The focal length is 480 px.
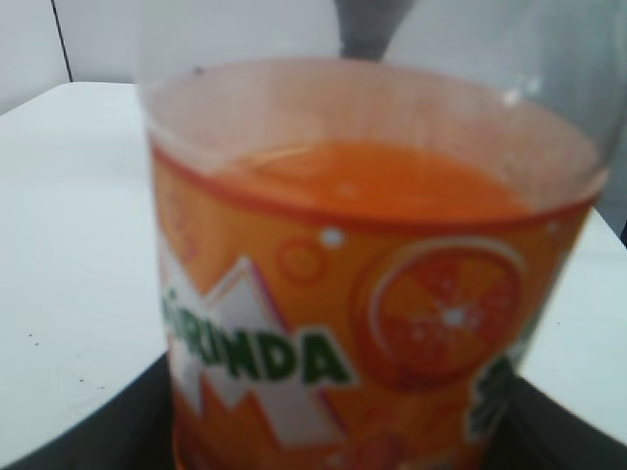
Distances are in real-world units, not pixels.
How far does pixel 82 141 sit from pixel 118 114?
0.081 metres

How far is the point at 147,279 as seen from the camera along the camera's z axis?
0.952 ft

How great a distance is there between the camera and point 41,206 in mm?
358

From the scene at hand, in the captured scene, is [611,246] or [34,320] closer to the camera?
[34,320]

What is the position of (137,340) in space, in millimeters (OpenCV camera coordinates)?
(-90, 62, 249)

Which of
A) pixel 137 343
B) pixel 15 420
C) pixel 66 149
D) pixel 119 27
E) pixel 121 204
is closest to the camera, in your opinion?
pixel 15 420

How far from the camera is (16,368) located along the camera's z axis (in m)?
0.230

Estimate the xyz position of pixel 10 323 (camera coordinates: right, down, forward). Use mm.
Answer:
(-159, 55, 255)

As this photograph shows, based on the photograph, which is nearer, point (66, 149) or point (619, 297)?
point (619, 297)

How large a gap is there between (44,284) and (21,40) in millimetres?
410

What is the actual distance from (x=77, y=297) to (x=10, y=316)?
0.109ft

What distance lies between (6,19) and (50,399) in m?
0.491

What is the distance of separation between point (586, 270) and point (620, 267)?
0.084 feet

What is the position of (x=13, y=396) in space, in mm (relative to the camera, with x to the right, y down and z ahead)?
(-134, 79, 217)

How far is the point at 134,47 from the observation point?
606mm

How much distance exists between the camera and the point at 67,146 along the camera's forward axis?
454mm

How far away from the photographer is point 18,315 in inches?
10.26

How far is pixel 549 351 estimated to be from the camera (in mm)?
255

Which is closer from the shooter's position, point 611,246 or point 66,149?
point 611,246

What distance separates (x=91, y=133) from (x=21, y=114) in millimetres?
104

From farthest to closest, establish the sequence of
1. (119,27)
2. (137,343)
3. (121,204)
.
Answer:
(119,27), (121,204), (137,343)

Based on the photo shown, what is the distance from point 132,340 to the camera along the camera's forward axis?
9.79 inches

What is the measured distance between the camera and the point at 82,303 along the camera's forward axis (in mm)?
271
